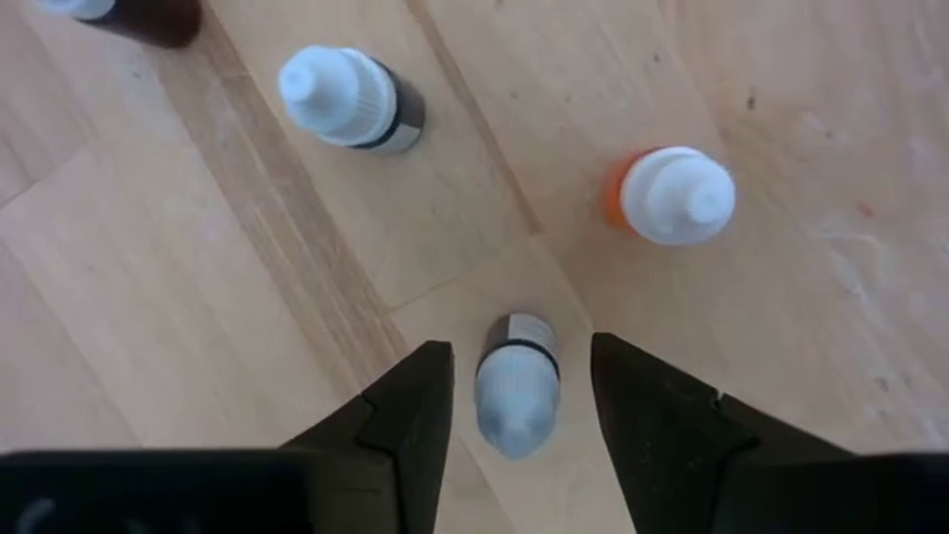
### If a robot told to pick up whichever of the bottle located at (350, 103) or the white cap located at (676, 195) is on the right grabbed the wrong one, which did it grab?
The bottle

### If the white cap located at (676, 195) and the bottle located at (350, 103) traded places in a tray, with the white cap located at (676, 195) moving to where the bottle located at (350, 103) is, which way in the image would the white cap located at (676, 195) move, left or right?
Left

